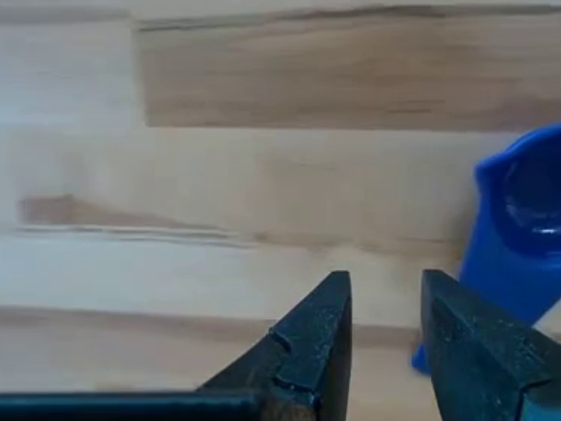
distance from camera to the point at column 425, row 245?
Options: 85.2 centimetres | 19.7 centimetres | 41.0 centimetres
19.7 centimetres
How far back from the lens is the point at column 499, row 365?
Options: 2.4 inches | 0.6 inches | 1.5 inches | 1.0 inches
2.4 inches
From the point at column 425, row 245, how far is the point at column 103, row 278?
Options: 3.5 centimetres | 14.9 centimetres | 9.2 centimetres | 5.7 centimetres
14.9 centimetres
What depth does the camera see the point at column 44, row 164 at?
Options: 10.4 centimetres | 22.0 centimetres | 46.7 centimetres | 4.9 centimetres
22.0 centimetres
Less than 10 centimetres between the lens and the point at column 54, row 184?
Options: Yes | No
No
